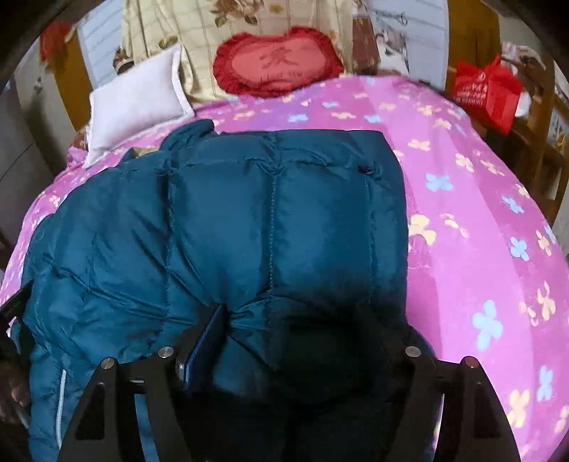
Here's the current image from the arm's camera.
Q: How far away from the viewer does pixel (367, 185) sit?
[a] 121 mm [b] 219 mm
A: a
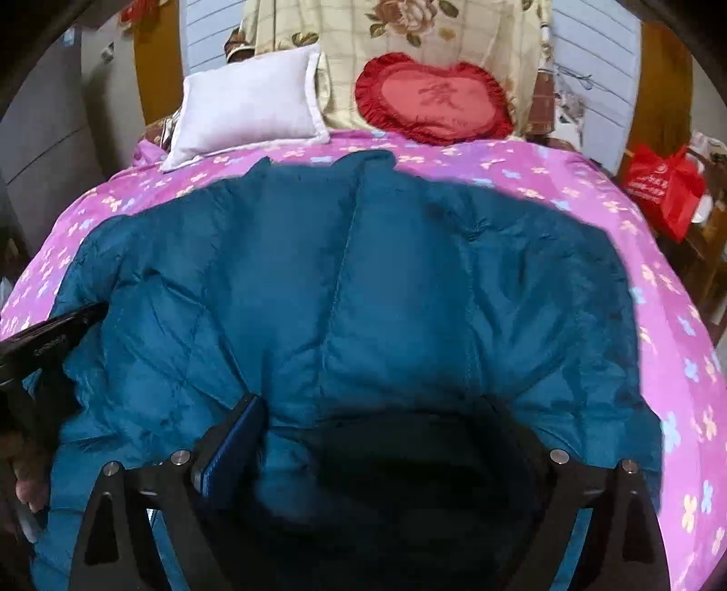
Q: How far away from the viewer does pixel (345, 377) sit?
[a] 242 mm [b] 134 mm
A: b
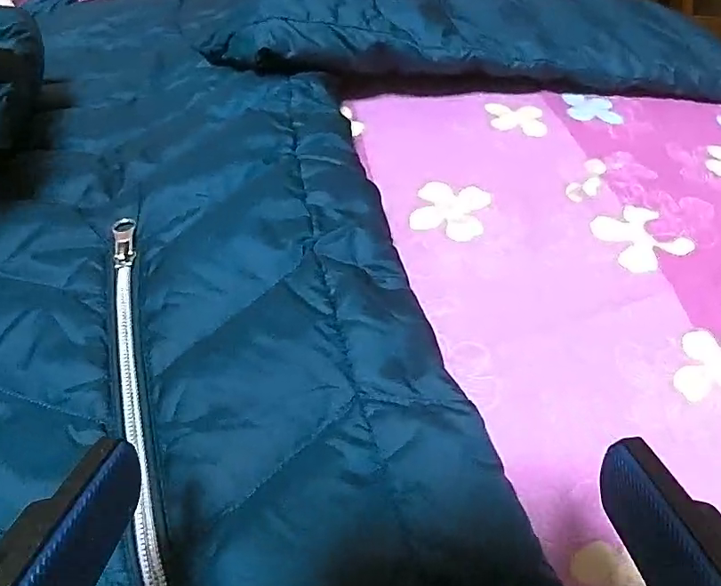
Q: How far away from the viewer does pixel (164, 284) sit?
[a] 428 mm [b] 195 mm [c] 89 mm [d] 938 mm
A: b
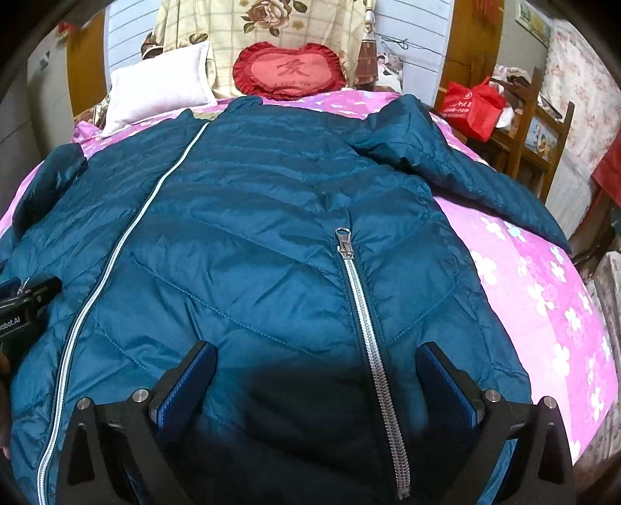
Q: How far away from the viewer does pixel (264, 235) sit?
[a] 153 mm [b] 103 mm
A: a
